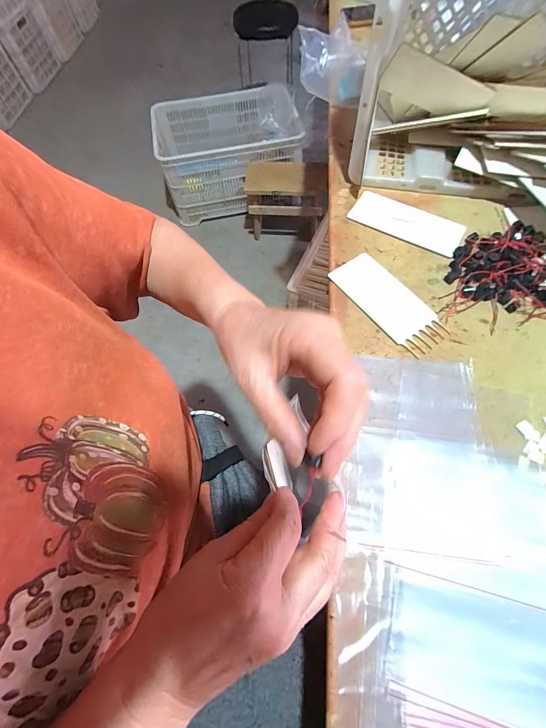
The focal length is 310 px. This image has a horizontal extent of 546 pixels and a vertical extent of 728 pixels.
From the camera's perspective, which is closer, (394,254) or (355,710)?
(355,710)

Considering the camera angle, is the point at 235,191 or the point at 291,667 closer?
the point at 291,667

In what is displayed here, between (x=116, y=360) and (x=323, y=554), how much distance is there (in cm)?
20.5

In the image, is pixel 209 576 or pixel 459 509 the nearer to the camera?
pixel 209 576

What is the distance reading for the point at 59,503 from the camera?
0.19 meters

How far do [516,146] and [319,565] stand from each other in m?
0.54

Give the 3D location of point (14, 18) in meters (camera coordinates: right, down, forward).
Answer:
(-1.388, -1.857, 1.647)

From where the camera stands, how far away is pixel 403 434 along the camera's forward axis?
11.81 inches

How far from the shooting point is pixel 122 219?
289mm

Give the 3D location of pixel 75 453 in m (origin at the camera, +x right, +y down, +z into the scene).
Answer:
(-0.129, 0.058, 0.200)

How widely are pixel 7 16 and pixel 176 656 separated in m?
2.81

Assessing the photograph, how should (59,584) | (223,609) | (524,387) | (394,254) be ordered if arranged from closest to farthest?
(223,609), (59,584), (524,387), (394,254)

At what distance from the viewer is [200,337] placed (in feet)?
3.98

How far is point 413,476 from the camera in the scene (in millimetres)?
285

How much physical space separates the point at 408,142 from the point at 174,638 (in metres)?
0.62

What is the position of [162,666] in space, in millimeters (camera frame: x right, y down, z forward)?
(-55, 152, 154)

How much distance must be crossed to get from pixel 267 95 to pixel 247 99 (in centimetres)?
9.1

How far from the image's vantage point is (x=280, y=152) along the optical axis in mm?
1255

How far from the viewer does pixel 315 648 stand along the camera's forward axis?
12.93 inches

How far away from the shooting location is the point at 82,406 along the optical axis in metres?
0.21

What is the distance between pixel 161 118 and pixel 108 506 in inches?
66.14

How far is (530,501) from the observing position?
271 millimetres

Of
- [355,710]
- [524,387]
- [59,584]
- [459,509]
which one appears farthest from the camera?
[524,387]
